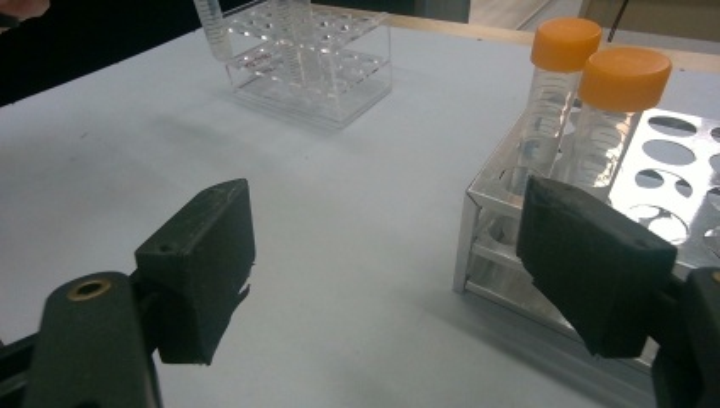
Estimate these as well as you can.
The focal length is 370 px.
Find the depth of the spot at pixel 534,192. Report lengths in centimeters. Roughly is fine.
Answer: Approx. 9 cm
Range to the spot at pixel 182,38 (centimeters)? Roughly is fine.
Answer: Approx. 54 cm
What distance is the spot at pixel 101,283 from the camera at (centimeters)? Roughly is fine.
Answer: Approx. 6 cm
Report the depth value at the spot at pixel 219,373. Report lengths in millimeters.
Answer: Approx. 179 mm
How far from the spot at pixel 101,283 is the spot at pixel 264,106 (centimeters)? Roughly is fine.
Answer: Approx. 33 cm
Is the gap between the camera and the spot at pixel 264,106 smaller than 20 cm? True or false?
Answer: False
